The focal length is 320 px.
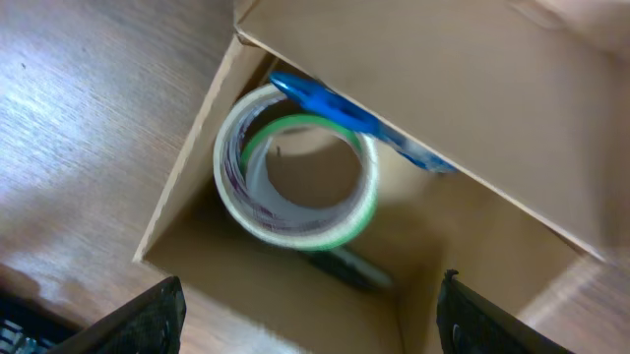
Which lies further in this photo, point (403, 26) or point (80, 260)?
point (80, 260)

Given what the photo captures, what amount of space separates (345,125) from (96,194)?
0.25m

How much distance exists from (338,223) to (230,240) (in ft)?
0.30

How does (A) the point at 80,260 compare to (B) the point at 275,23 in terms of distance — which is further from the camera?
(A) the point at 80,260

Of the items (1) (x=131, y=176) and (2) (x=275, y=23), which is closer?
(2) (x=275, y=23)

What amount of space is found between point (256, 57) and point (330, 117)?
5.2 centimetres

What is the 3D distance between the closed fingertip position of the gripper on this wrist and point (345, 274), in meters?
0.18

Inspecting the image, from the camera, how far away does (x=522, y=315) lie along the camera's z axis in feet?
0.51

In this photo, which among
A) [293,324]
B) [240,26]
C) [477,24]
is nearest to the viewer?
[240,26]

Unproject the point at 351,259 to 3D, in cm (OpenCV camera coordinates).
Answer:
(3.3, 7.0, 26.9)

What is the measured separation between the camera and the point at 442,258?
9.74 inches

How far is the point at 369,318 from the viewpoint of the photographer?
0.785ft

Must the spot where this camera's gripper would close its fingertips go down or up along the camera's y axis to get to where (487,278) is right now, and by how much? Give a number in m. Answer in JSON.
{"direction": "down", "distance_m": 0.026}

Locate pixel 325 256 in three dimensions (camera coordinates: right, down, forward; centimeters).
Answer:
(1.1, 6.8, 26.9)

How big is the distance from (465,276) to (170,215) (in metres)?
0.19

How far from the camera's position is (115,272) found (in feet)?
1.01

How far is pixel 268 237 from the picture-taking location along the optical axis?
0.597 feet

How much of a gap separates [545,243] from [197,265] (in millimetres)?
190

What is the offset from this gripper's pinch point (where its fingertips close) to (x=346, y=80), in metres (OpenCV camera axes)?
(0.014, -0.075, 0.040)

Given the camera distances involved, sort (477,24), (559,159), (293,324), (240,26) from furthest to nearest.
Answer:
1. (293,324)
2. (477,24)
3. (559,159)
4. (240,26)

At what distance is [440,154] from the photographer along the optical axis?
137 millimetres

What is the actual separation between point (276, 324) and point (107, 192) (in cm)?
19.4

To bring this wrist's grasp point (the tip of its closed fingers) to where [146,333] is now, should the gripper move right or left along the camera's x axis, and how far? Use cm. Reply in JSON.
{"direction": "left", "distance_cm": 3.8}

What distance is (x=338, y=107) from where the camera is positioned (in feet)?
0.44

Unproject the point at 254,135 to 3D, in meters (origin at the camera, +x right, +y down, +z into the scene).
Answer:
(-0.035, -0.025, 0.194)

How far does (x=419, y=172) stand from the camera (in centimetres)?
24.1

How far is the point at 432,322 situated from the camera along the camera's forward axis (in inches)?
8.56
